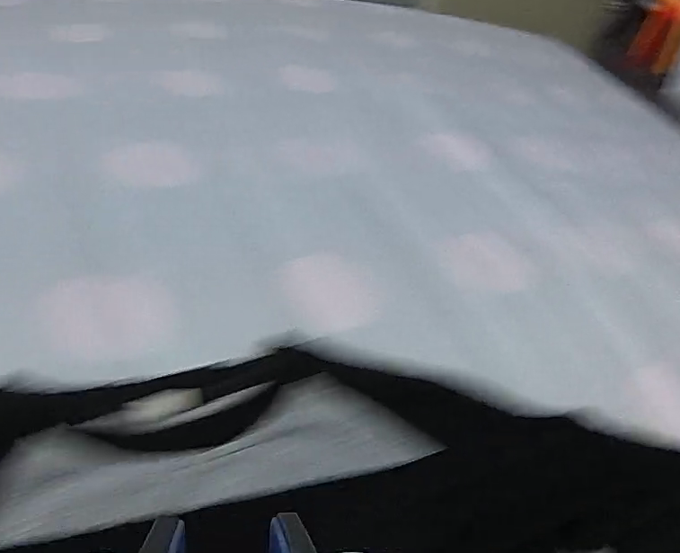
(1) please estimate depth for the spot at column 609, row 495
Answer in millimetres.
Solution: 339 millimetres
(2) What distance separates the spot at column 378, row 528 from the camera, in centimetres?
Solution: 28.4 centimetres
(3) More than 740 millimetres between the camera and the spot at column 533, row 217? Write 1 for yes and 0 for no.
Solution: 0
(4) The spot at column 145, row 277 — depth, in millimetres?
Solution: 385 millimetres
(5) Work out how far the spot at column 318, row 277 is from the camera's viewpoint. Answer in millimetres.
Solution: 428 millimetres
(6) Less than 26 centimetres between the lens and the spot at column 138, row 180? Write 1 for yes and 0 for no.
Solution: 0
